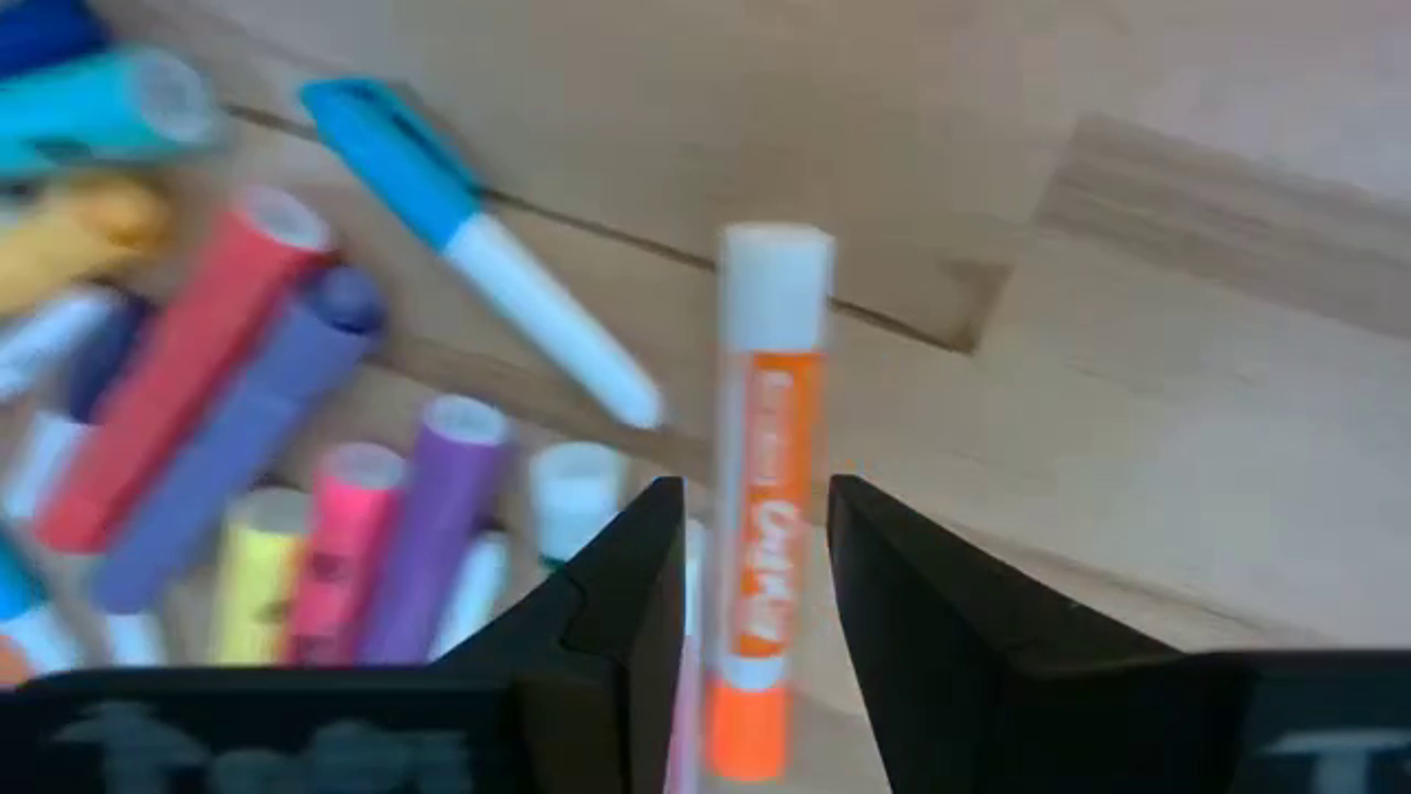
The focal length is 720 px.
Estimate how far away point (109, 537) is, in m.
0.180
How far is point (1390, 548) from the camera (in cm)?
12.4
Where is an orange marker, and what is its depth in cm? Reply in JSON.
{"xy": [763, 519], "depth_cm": 13.6}
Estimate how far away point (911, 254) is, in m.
0.125
